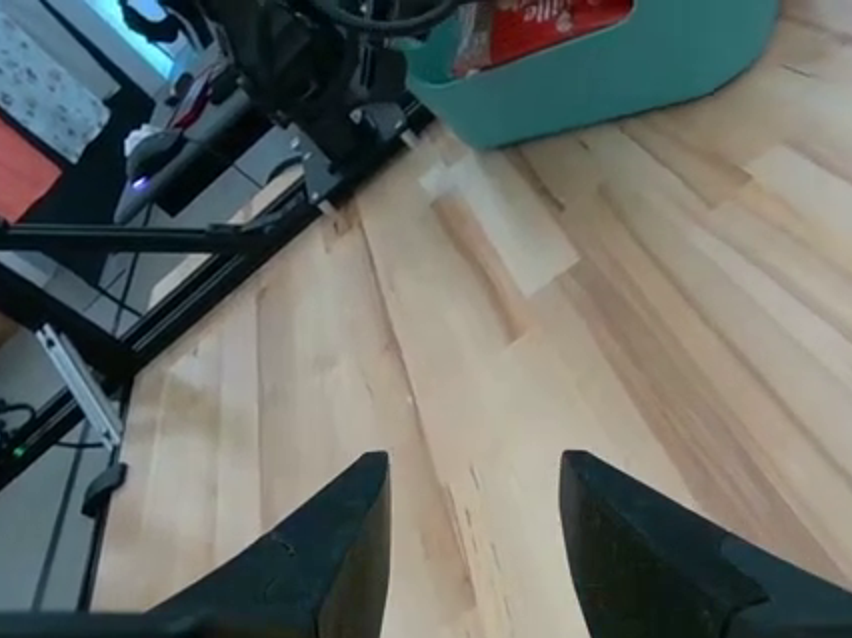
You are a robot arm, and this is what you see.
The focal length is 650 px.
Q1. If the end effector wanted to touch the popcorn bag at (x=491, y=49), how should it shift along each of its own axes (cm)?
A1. Right: 3.5cm, up: 10.0cm and forward: 37.6cm

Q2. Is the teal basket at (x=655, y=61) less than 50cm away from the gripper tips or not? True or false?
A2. True

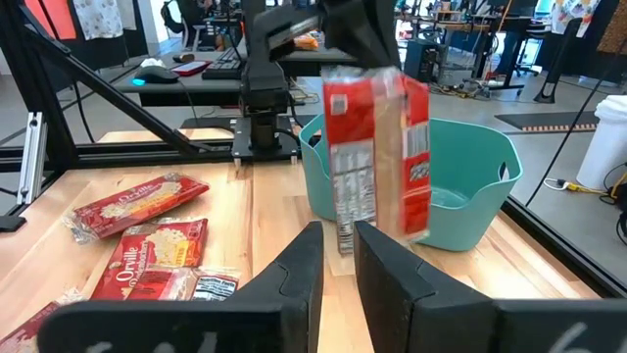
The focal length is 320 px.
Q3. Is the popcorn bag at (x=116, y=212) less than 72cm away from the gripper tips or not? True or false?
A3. True

